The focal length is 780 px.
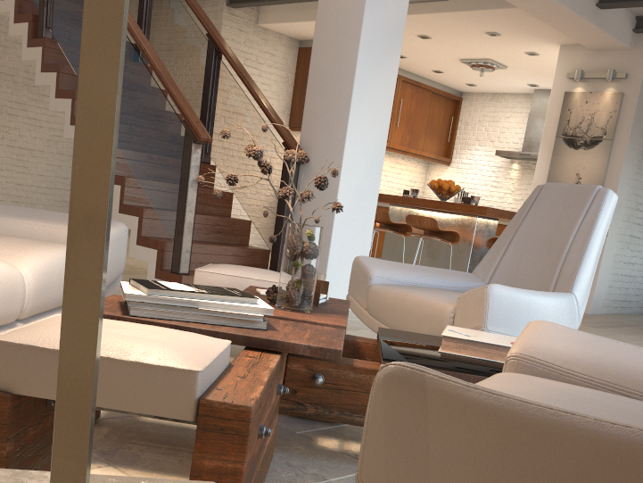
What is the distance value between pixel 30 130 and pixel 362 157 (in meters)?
5.87

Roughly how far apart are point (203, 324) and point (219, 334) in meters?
0.08

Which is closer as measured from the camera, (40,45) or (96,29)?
(96,29)

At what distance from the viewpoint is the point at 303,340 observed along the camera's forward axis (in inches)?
78.6

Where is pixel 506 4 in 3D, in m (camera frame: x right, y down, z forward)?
(1.78, -2.24, 8.06)

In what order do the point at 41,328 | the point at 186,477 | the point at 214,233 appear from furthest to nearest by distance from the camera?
the point at 214,233 → the point at 186,477 → the point at 41,328

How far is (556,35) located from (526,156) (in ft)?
10.6

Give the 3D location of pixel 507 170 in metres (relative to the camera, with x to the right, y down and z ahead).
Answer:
(2.89, -1.07, 12.51)

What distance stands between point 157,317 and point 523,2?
6.35 metres

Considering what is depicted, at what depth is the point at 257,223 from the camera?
238 inches

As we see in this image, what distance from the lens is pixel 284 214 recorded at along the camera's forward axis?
5788 millimetres

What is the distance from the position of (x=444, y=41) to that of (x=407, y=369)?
9.22 m

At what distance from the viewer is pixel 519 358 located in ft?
5.75

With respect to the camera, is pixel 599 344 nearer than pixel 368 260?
Yes

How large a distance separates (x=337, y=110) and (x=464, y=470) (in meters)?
4.80

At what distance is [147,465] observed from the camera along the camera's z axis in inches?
78.0

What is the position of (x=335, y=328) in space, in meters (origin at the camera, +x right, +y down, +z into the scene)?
(0.04, 0.26, 2.27)

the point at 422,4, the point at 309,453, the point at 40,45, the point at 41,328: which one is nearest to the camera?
the point at 41,328

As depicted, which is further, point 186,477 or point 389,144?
point 389,144

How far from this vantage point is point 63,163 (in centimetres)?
1039

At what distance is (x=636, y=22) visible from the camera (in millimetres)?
8523

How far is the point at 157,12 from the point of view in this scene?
23.0 ft

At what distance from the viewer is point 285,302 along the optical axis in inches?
98.2
